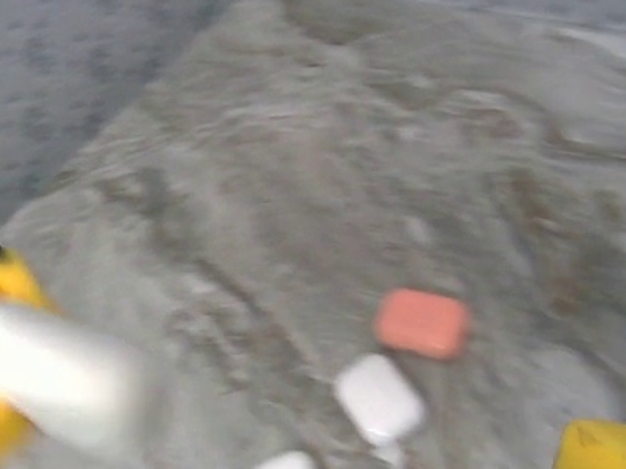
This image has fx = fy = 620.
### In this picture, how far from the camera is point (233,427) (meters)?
That's 0.45 m.

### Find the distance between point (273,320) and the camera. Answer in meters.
Depth: 0.50 m.

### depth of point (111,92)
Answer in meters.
It's 0.82 m away.

